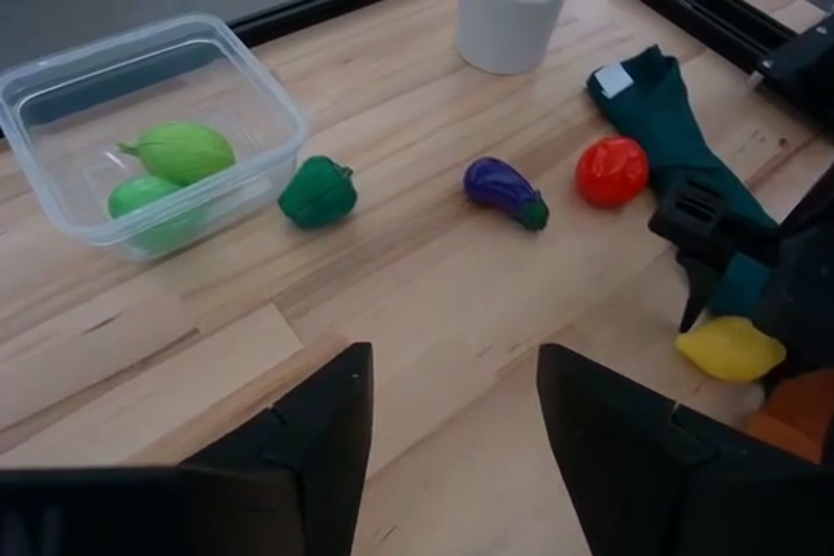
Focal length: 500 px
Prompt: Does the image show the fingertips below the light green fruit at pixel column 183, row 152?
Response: Yes.

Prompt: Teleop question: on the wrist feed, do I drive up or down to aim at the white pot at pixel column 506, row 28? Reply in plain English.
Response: To face the white pot at pixel column 506, row 28 head-on, the arm should shift in its camera frame up.

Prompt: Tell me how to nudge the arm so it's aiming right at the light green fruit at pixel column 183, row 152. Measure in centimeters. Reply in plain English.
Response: The end effector points straight at the light green fruit at pixel column 183, row 152 after shifting 17.3 cm to the left and 2.2 cm up.

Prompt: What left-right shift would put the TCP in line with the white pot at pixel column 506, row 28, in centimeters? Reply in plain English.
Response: The left-right offset of the white pot at pixel column 506, row 28 with respect to the end effector is 7.5 cm to the right.

